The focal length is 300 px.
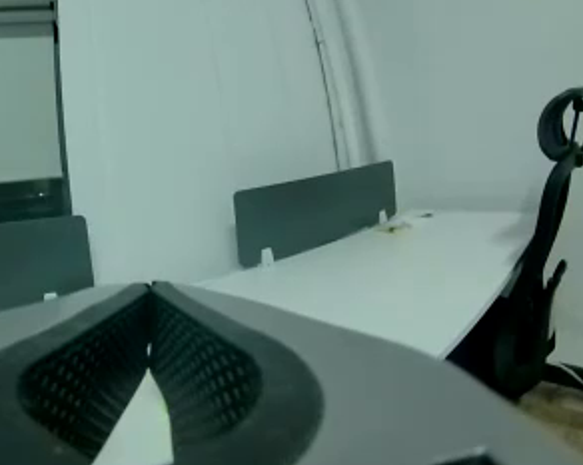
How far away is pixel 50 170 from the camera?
2.465 feet

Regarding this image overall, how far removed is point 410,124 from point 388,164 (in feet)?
0.755

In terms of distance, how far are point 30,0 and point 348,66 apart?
4.440 feet

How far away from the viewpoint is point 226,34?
0.926m

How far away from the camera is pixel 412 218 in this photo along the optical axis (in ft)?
4.550

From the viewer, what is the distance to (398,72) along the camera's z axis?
4.374 ft

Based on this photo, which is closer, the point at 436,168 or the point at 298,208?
the point at 298,208

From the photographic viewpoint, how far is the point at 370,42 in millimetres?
1348

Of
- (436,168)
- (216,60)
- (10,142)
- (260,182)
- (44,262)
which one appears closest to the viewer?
(44,262)

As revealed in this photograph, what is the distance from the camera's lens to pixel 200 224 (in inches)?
37.39

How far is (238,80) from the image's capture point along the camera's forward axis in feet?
3.211

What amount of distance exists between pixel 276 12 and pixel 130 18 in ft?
2.110

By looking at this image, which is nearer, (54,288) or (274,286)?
(54,288)

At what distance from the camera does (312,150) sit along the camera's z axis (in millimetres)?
1248

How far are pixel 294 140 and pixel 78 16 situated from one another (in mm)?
897

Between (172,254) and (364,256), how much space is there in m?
0.592

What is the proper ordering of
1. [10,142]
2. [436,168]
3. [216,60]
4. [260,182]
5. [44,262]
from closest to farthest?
[44,262]
[10,142]
[216,60]
[260,182]
[436,168]

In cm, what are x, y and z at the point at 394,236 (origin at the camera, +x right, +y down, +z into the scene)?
(37.1, 2.2, 119.6)

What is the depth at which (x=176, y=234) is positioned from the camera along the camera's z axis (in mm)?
898

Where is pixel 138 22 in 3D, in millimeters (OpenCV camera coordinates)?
(-431, -647, 702)

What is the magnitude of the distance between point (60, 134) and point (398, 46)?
147.3cm

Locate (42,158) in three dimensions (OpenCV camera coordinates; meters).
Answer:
(-0.776, -0.199, 0.724)

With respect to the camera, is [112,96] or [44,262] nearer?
[44,262]
